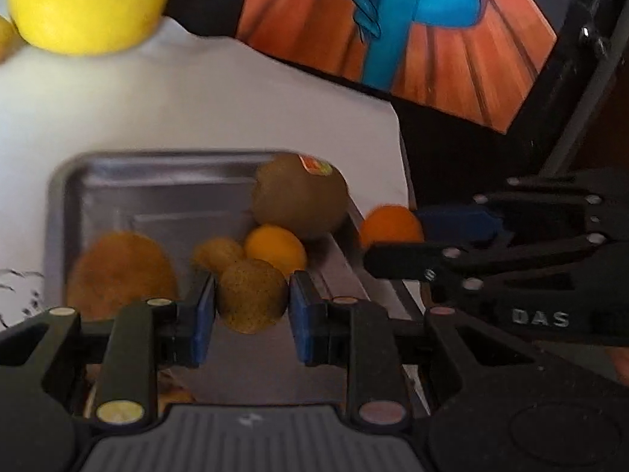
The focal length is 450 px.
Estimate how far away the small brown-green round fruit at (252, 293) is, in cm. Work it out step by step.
True span ~ 2.3 cm
Edges: (252, 259), (252, 333)
Apparent span = 333 - 259 = 74 px
Distance = focal length * true span / apparent span = 450 * 2.3 / 74 = 14.0 cm
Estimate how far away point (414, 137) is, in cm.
87.4
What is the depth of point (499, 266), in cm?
15.0
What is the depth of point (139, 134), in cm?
35.2
